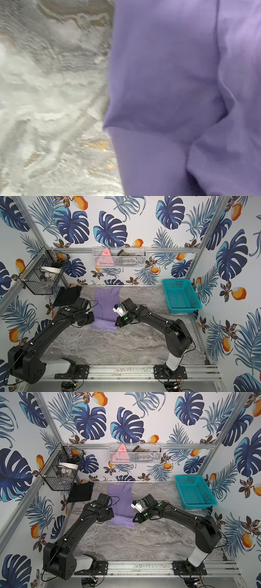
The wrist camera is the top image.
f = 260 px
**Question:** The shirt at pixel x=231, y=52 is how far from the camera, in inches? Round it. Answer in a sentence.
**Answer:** Relative to the camera, the shirt at pixel x=231, y=52 sits at a depth of 9 in.

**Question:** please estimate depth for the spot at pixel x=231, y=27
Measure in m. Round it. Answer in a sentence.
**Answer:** The spot at pixel x=231, y=27 is at a depth of 0.22 m.

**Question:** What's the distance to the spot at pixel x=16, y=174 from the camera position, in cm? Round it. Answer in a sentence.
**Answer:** The z-distance from the camera to the spot at pixel x=16, y=174 is 24 cm.

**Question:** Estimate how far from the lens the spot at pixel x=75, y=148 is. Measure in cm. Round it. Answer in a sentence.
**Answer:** The estimated depth of the spot at pixel x=75, y=148 from the camera is 24 cm.

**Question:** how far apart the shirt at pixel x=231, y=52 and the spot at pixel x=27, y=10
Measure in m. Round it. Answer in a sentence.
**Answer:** The spot at pixel x=27, y=10 lies at a distance from the shirt at pixel x=231, y=52 of about 0.16 m.

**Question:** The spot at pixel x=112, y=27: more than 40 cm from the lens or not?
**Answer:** no

